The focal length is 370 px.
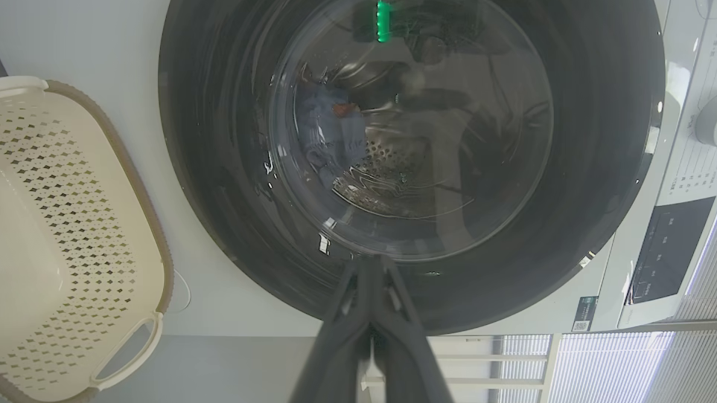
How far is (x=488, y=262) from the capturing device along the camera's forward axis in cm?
39.4

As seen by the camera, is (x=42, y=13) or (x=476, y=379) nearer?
(x=42, y=13)

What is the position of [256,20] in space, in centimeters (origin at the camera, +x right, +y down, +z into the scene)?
(-8.8, -15.6, 31.4)

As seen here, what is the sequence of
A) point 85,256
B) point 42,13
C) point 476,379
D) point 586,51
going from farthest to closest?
point 476,379 > point 85,256 > point 42,13 > point 586,51

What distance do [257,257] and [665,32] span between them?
1.469 ft

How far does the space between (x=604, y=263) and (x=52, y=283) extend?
2.213ft

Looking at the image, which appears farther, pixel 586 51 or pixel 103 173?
pixel 103 173

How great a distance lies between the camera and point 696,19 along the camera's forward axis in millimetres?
280

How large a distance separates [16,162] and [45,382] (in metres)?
0.24

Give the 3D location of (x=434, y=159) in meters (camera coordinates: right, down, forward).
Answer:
(0.085, -0.046, 0.397)

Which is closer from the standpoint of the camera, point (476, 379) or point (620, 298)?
point (620, 298)

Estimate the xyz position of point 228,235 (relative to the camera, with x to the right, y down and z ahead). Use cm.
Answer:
(-14.0, 3.7, 39.8)

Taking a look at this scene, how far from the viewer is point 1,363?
0.38 metres

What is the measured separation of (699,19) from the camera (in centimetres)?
28.0

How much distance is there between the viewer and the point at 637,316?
1.453 ft

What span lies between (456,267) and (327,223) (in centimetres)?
16.1

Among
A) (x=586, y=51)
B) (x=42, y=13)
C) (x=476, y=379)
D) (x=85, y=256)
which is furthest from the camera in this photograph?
(x=476, y=379)

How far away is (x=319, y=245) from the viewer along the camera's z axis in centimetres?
42.8

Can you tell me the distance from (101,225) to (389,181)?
1.164ft

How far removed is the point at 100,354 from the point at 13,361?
0.09m

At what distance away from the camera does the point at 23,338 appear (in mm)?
410

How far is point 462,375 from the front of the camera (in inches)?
58.81

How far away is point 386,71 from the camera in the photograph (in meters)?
0.37
